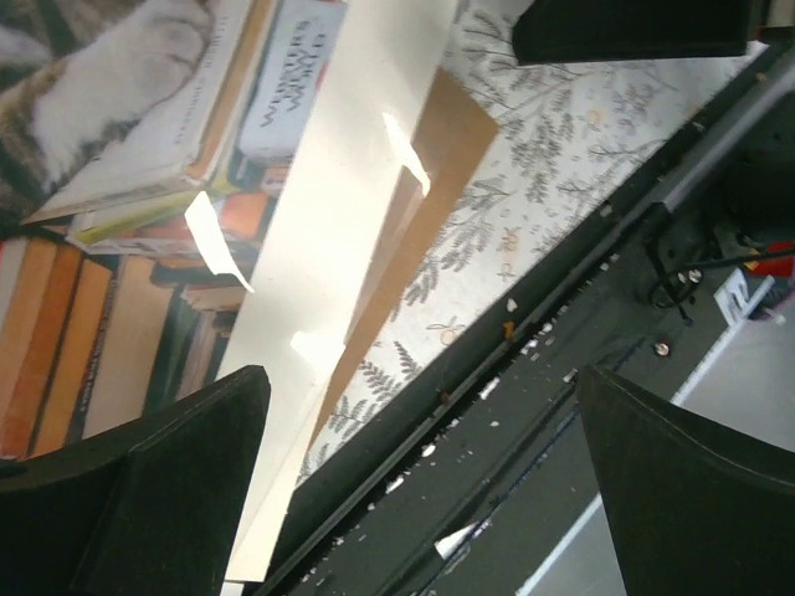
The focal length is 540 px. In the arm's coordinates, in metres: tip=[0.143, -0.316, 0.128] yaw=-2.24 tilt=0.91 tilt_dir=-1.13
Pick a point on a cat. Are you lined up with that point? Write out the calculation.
Cat: at (37, 75)
Spot straight below the gripper: (306, 324)
Error right in the image ≈ -0.097 m
Error up in the image ≈ 0.097 m
Image right, in the arm's axes = (cos(yaw), sin(yaw)) = (cos(-2.24), sin(-2.24)) = (-0.620, -0.784)
Image up, in the arm's axes = (-sin(yaw), cos(yaw)) = (0.784, -0.620)
Move = error right × image right + error up × image up = -0.097 × (-0.620, -0.784) + 0.097 × (0.784, -0.620) = (0.136, 0.016) m
Goal = tip + move = (0.143, -0.316) + (0.136, 0.016) = (0.279, -0.300) m
Distance to move = √(0.136² + 0.016²) = 0.137 m
Lined up (within 0.02 m)? 0.137 ≥ 0.02, so no
